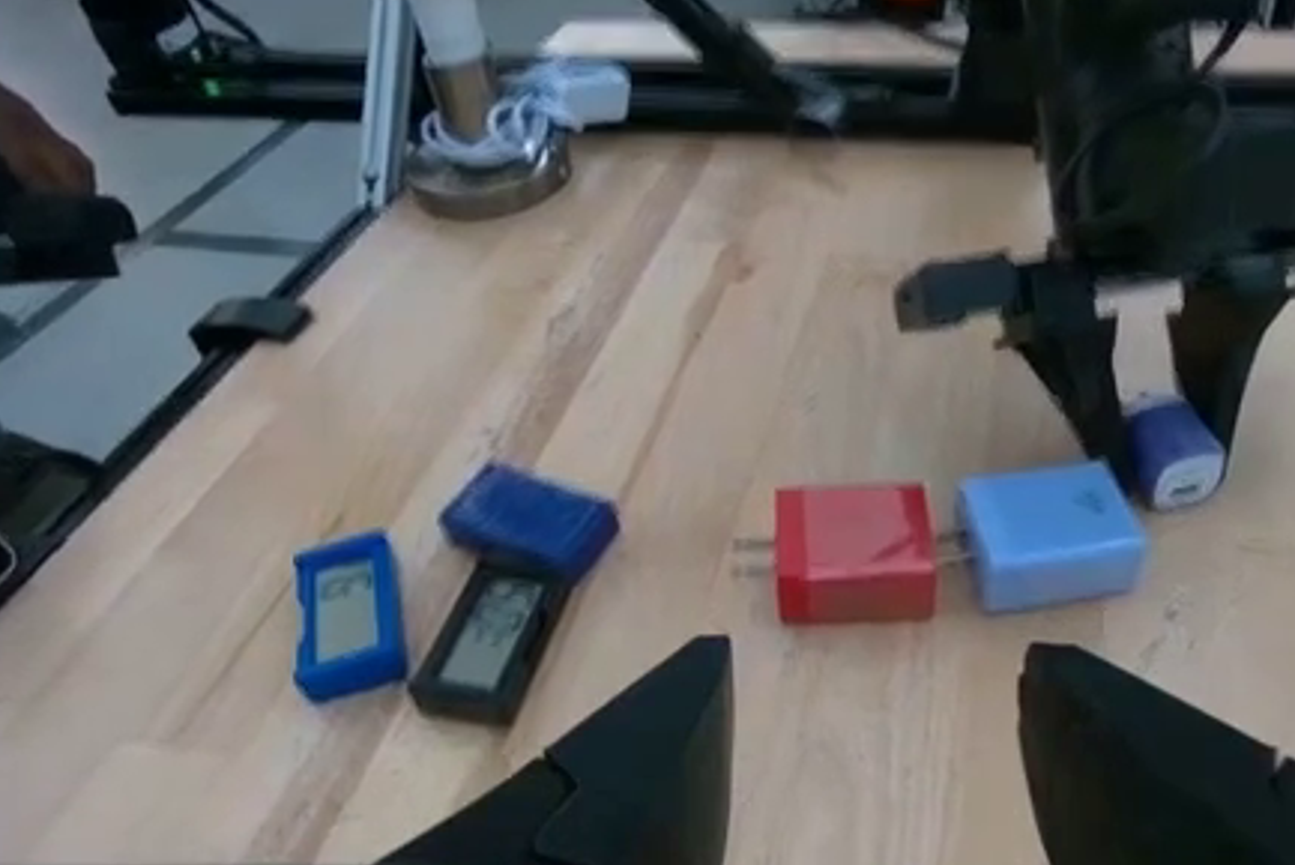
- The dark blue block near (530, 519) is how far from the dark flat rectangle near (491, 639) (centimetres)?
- roughly 5.4 centimetres
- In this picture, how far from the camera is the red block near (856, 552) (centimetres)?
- roughly 33.3 centimetres
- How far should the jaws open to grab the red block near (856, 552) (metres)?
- roughly 0.056 metres
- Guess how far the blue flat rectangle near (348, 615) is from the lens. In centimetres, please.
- roughly 34.7 centimetres
